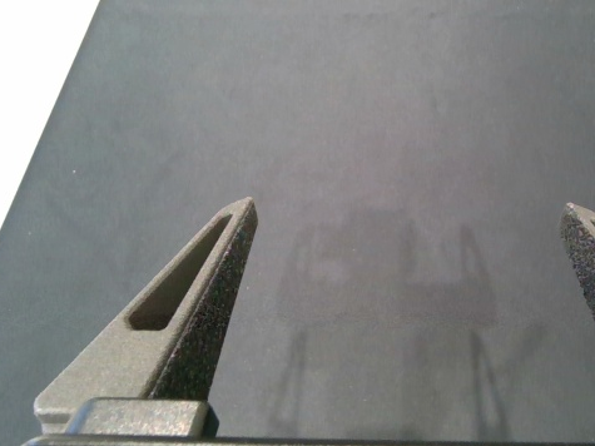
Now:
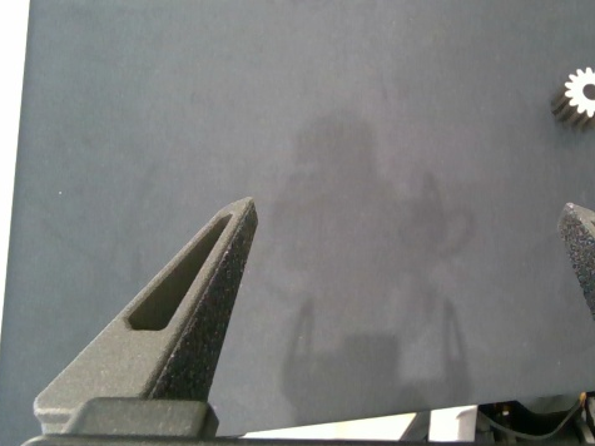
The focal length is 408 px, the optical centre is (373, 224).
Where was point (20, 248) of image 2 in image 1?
[16, 223]
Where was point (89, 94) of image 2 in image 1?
[129, 83]
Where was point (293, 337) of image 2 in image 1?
[301, 357]
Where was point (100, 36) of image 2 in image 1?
[154, 35]
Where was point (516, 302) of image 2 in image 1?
[587, 344]
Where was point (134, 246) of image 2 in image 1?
[137, 232]
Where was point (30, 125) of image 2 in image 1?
[64, 106]
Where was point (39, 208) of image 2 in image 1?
[48, 184]
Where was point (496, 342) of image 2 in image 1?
[562, 394]
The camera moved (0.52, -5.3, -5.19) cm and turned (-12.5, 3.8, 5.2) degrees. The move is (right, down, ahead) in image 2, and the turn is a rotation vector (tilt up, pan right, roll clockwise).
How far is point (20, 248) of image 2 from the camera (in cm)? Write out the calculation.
Match in image 1: (16, 223)
Lens distortion: small
With the camera's turn undone = (16, 223) rotated by (12.5, -3.8, -5.2) degrees = (-44, 166)
Shift in y = 166 - 248 = -82 px
Pixels from centre = 166 - 224 = -58 px
Depth = (focal length * move down - pixels from centre * move ahead) / shift = (408 * (-5.3) - (-58) * (-5.19)) / (-82) = (-2162.4 - 301.02) / (-82) = -2463.42 / (-82) = 30.0 cm
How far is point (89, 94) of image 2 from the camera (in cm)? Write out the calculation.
Match in image 1: (129, 83)
Lens distortion: small
With the camera's turn undone = (129, 83) rotated by (12.5, -3.8, -5.2) degrees = (44, -8)
Shift in y = -8 - 94 = -102 px
Pixels from centre = -8 - 224 = -232 px
Depth = (focal length * move down - pixels from centre * move ahead) / shift = (408 * (-5.3) - (-232) * (-5.19)) / (-102) = (-2162.4 - 1204.08) / (-102) = -3366.48 / (-102) = 33.0 cm
